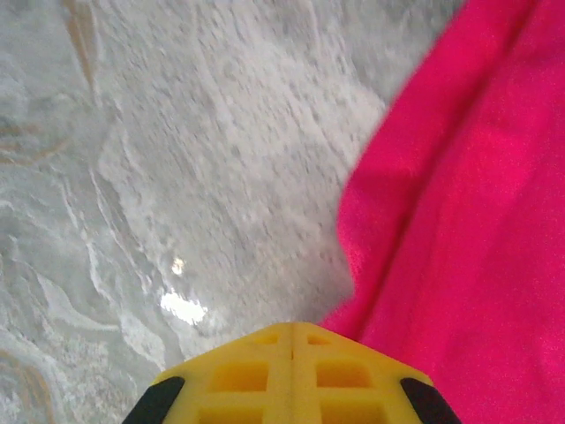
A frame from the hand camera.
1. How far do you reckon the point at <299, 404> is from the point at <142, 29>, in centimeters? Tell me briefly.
Measured in 3D, the distance from the point at <299, 404> to the point at <142, 29> is 13.3cm.
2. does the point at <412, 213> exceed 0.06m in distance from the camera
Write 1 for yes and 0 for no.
1
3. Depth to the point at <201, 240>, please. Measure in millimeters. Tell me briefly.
The z-distance from the camera to the point at <201, 240> is 134mm.
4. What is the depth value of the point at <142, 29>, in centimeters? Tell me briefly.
From the viewpoint of this photo, the point at <142, 29> is 12.6cm away.
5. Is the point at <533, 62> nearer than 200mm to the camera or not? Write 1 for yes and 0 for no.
1
